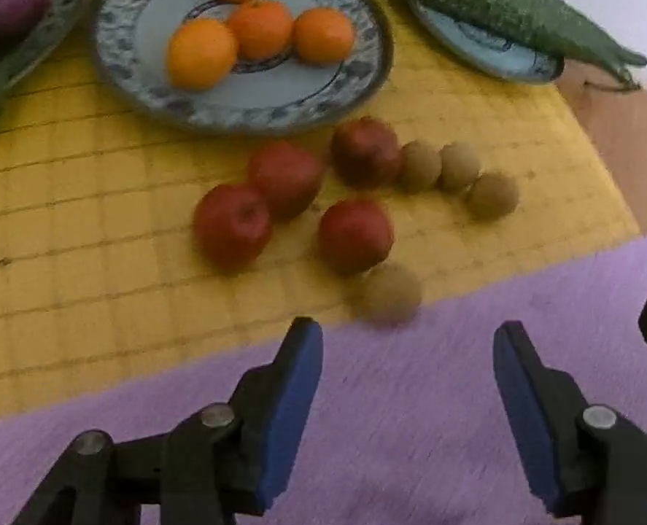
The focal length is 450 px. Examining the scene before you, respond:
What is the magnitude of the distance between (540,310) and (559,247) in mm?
52

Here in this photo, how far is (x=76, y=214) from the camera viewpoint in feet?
0.55

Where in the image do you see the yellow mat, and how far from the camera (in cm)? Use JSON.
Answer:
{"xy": [23, 243], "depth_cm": 15.6}

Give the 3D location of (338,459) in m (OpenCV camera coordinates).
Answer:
(0.003, 0.071, 0.151)

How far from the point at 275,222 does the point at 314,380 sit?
0.308 ft

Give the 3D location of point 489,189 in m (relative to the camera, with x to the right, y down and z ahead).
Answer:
(0.082, -0.036, 0.208)

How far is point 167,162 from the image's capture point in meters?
0.19

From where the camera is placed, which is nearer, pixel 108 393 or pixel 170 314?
pixel 108 393

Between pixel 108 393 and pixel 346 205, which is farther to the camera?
pixel 346 205

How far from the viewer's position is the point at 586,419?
0.234 ft

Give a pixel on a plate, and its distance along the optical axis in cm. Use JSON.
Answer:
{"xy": [366, 61], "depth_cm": 23.1}

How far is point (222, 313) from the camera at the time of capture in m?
0.17

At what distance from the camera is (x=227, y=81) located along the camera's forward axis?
20.9cm

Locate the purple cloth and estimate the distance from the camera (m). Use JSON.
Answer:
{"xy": [424, 418], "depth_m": 0.165}

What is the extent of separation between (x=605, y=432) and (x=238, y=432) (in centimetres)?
6.9

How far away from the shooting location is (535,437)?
78mm

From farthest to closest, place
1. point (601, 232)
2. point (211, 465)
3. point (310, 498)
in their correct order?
point (601, 232) → point (310, 498) → point (211, 465)

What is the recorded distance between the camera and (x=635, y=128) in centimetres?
33.0

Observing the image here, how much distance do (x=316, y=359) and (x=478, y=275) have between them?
12.1 centimetres

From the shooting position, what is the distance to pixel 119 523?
0.07m
